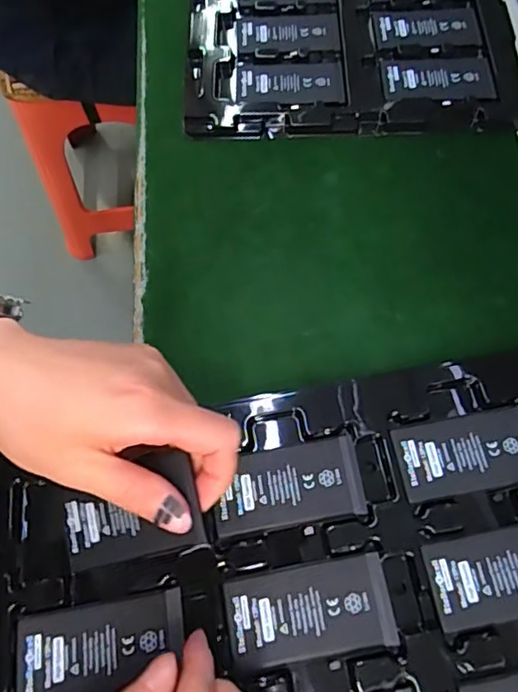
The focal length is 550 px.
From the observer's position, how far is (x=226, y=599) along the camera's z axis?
1.017ft

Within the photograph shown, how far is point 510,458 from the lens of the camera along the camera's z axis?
327 millimetres

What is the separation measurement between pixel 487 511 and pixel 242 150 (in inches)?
11.62

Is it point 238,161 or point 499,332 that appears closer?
point 499,332

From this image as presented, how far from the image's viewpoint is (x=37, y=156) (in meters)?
0.992

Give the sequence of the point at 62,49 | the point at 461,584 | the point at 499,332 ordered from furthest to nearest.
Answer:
the point at 62,49 → the point at 499,332 → the point at 461,584

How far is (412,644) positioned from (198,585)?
113mm

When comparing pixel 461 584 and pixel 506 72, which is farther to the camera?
pixel 506 72

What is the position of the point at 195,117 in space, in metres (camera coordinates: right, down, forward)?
(-0.051, -0.184, 0.422)

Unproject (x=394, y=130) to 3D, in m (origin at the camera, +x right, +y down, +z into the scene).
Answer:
(0.107, -0.170, 0.416)

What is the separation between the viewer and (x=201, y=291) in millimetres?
379

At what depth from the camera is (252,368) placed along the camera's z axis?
1.211ft

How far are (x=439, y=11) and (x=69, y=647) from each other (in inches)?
21.14

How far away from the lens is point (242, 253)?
1.261 ft

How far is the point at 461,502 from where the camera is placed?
1.050ft

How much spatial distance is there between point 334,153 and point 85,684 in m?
0.368

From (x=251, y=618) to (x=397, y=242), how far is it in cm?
25.1

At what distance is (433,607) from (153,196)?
0.317m

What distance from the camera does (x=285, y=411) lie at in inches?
13.28

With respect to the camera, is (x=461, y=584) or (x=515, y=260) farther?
(x=515, y=260)

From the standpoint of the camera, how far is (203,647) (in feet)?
0.942

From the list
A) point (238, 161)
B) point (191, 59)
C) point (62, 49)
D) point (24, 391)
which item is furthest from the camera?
point (62, 49)

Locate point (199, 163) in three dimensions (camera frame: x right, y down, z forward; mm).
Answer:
(-46, -142, 411)
